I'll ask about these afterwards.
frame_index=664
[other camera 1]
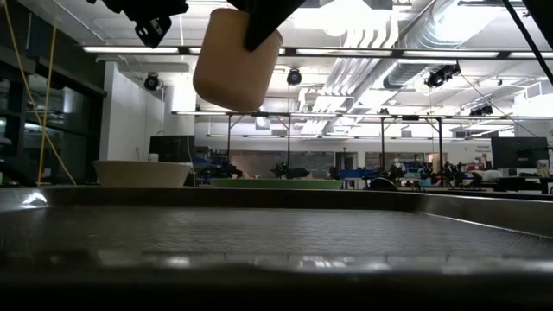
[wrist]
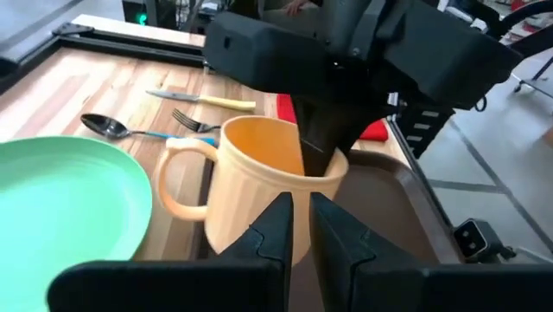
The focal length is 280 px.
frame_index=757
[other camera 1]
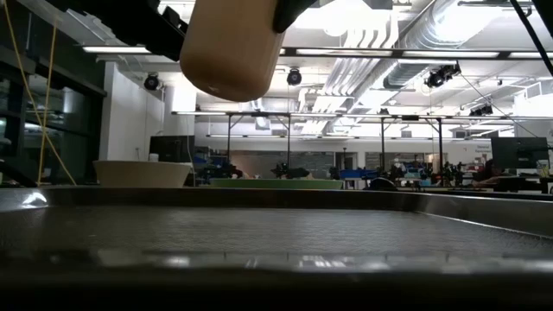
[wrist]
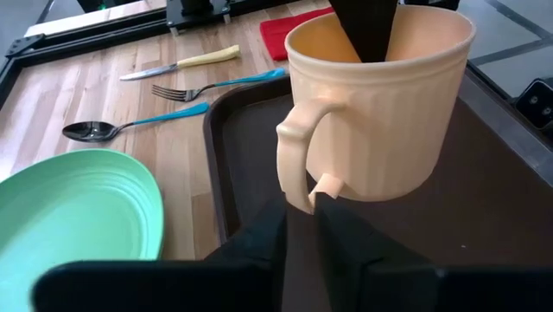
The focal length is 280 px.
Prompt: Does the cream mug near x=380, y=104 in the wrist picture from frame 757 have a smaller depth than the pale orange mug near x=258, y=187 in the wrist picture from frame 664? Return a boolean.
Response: true

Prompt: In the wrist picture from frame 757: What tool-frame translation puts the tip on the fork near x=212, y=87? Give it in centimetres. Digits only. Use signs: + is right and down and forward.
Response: (-12, -1, +36)

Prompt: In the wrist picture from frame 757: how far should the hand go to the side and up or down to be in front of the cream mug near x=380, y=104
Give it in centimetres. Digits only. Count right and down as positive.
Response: (+3, -4)

